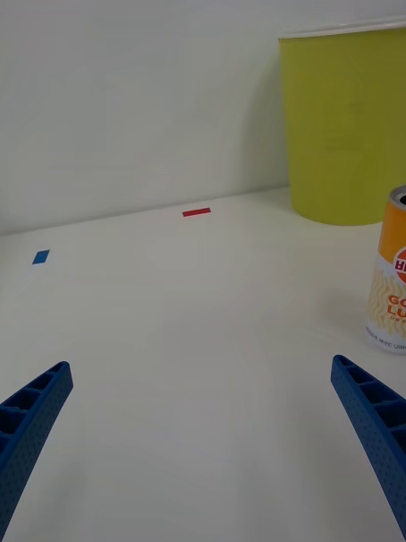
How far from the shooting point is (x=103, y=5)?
1.449 ft

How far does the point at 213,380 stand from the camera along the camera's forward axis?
29.2 cm

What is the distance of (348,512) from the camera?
197 millimetres

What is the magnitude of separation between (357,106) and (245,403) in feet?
1.109

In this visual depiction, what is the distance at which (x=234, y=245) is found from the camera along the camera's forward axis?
18.74 inches

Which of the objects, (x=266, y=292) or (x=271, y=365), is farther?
(x=266, y=292)

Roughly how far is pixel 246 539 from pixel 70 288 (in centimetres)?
33.4

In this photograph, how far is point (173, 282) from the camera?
1.382 ft

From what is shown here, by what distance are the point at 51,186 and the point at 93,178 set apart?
0.068 metres

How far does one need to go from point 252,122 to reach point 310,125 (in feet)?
0.467

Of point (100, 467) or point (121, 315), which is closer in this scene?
point (100, 467)

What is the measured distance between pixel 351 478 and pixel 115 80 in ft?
1.728

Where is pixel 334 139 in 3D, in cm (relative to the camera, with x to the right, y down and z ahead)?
(15.9, -15.8, 41.9)

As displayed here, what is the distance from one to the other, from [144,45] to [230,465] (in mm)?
505

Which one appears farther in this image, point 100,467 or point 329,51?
point 329,51

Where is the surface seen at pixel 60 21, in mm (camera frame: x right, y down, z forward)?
(-182, -318, 444)

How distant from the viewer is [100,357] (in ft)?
1.094

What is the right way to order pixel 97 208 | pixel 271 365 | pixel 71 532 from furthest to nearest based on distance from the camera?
pixel 97 208
pixel 271 365
pixel 71 532

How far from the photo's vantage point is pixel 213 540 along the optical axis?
0.636 ft

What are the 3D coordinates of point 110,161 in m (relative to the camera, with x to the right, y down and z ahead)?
(-0.145, -0.171, 0.550)

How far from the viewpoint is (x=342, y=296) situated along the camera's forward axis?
0.363m

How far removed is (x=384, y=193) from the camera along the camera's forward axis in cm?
45.4

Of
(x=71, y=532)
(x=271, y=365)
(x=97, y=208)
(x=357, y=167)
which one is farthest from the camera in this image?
(x=97, y=208)
